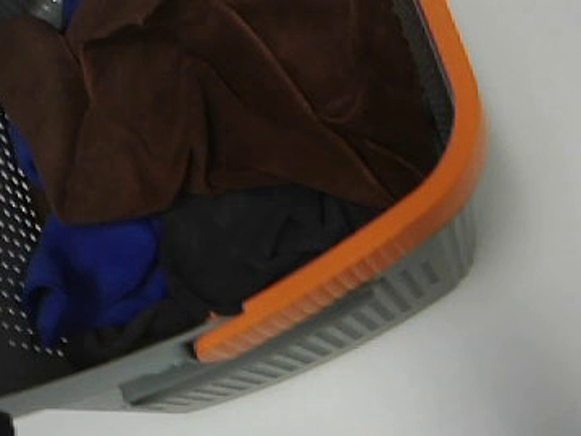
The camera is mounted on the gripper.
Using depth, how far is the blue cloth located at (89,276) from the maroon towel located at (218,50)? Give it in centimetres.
The distance is about 15.0cm.

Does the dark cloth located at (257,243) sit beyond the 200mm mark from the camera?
Yes.

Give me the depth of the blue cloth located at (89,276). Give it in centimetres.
About 45.5cm.

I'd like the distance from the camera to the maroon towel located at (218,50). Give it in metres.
Somewhere near 0.471m.

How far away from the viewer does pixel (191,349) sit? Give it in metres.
Estimated at 0.300m.

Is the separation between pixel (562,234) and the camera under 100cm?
Yes.

